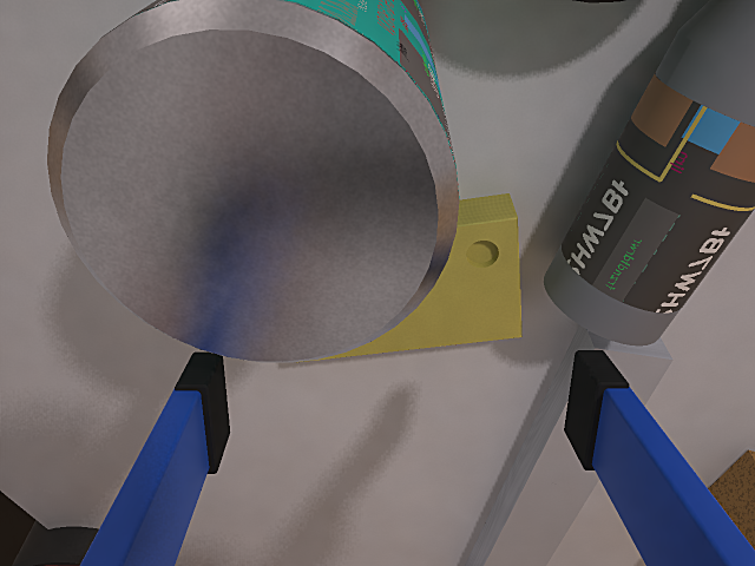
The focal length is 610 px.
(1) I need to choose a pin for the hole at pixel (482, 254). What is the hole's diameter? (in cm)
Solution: ~1.2 centimetres.
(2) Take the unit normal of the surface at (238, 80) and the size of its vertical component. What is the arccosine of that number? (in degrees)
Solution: ~0 deg.
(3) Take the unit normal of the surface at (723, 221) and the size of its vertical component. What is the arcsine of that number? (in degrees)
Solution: ~75 deg.
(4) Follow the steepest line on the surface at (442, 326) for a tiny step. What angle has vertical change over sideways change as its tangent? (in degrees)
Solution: ~0 deg.
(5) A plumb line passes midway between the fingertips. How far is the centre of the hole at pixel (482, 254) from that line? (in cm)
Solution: ~3.1 centimetres.
